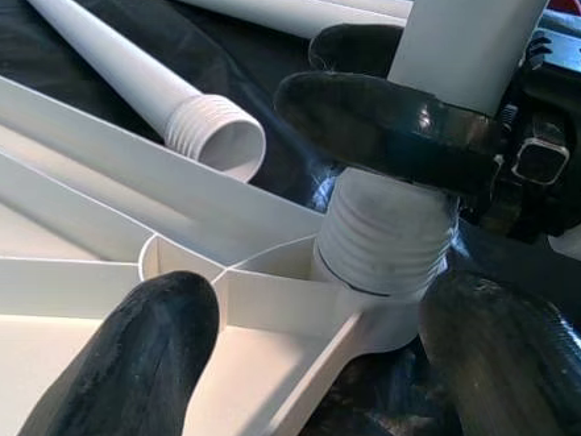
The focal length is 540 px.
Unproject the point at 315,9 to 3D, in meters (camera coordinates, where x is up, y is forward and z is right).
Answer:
(0.169, 0.440, 0.020)

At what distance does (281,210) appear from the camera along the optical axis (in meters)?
0.23

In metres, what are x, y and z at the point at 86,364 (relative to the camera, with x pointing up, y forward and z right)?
(-0.019, 0.068, -0.027)

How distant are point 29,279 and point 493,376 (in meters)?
0.18

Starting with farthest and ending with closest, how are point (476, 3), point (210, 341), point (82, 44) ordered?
1. point (82, 44)
2. point (476, 3)
3. point (210, 341)

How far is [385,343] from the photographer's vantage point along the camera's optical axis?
0.694ft

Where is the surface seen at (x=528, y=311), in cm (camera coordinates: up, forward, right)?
(-1.3, 7.6, 3.4)

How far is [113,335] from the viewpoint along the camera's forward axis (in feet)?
0.24

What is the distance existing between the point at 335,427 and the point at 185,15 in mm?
414

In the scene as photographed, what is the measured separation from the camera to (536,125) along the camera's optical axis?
147 mm

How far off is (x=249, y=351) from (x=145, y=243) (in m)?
0.06

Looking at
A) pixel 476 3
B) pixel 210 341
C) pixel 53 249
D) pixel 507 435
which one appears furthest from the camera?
pixel 53 249

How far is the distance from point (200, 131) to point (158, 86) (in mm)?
62

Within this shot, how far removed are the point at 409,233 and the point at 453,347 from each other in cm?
9.7

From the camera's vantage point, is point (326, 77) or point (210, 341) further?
point (326, 77)

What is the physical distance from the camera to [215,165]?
31.0 cm

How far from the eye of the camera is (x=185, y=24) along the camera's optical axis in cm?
47.4

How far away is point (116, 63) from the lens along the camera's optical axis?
0.36 meters

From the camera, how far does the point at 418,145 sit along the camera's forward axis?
0.468 ft

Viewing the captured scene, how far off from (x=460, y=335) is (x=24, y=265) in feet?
0.57

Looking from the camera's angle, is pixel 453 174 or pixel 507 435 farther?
pixel 453 174

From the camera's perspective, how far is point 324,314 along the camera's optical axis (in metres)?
0.20

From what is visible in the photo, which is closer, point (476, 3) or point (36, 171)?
point (476, 3)
